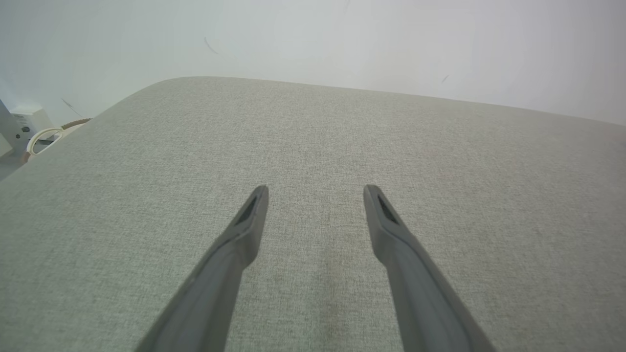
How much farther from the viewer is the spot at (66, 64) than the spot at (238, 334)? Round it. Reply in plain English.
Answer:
Compared with the spot at (238, 334), the spot at (66, 64) is farther from the lens by 44 cm.
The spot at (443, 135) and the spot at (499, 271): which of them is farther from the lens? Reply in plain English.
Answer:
Between the spot at (443, 135) and the spot at (499, 271), the greater distance from the camera belongs to the spot at (443, 135).
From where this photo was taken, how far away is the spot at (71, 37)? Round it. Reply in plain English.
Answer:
The camera sees the spot at (71, 37) at a depth of 53 cm.
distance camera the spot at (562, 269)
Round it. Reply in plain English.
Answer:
In camera coordinates, the spot at (562, 269) has a depth of 16 cm.
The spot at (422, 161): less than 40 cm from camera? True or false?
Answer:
true
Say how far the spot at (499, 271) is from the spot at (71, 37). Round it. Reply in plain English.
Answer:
The real-world distance between the spot at (499, 271) and the spot at (71, 37) is approximately 88 cm.
